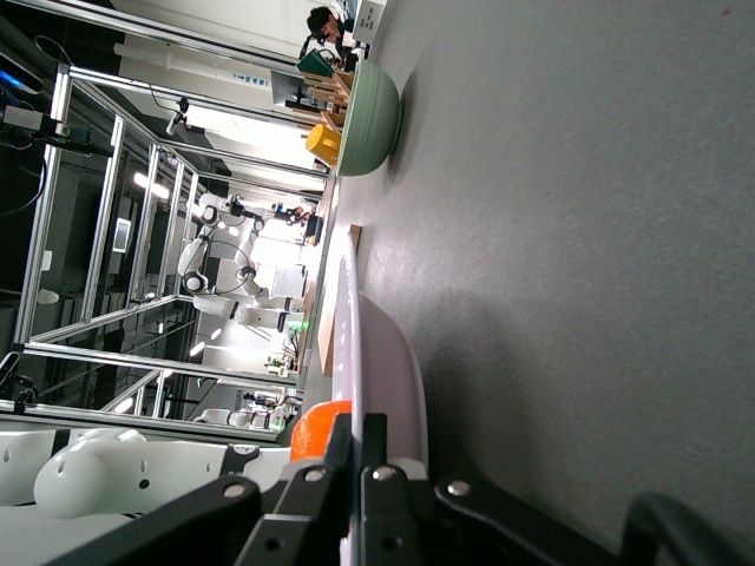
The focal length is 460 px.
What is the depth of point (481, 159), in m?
0.23
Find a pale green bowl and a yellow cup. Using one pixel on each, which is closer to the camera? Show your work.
Pale green bowl: at (373, 114), depth ≈ 47.3 cm
Yellow cup: at (323, 142), depth ≈ 95.3 cm
Comparison: 47.3 < 95.3
Closer to the camera: pale green bowl
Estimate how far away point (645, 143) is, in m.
0.12
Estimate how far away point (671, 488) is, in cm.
9.1
